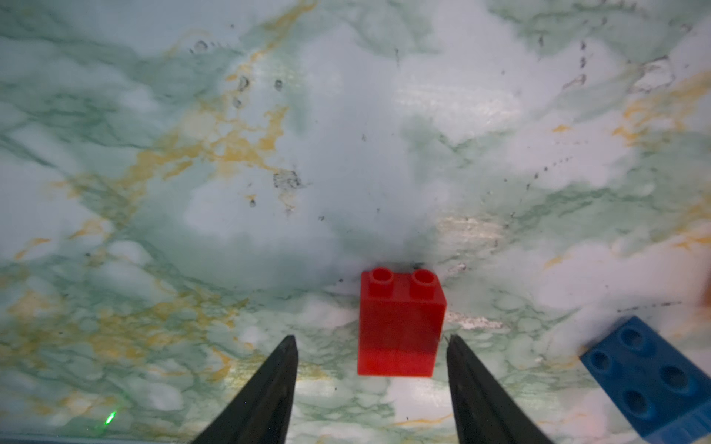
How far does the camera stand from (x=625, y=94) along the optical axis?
0.259ft

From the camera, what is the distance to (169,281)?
0.341ft

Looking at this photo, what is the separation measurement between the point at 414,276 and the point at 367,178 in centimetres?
3.9

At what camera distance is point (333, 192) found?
90 millimetres

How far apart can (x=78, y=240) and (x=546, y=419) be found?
0.240 m

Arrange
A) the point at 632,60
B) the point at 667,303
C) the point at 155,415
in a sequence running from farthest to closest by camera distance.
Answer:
the point at 155,415
the point at 667,303
the point at 632,60

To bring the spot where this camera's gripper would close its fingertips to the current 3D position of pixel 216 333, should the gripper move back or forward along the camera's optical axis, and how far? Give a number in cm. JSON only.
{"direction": "forward", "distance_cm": 2.1}

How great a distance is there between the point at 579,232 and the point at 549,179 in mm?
27

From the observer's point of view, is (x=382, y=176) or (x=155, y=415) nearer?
(x=382, y=176)

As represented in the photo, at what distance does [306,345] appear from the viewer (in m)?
0.119

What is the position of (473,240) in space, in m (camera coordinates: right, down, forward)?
(0.040, 0.013, 0.098)

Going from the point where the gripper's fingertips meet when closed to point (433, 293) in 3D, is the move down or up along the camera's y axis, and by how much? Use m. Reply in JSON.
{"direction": "up", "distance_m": 0.020}

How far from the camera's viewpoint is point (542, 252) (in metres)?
0.101

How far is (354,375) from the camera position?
127mm

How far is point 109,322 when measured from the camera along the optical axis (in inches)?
4.40

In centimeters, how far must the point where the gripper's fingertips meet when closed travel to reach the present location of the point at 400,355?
1.5

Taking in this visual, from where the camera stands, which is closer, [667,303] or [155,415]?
[667,303]

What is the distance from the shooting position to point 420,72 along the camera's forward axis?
0.250ft

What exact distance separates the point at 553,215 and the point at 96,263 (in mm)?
181

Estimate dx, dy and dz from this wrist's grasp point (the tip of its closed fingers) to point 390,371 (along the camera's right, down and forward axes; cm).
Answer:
(0.9, 1.3, 0.9)

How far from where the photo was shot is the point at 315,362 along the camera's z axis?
123 mm

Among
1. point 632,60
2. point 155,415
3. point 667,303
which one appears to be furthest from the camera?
point 155,415

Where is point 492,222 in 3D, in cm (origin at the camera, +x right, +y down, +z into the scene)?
(4.6, 0.6, 9.5)

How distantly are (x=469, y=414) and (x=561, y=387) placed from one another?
0.092 meters

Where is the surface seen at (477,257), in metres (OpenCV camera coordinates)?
(0.043, 0.020, 0.101)
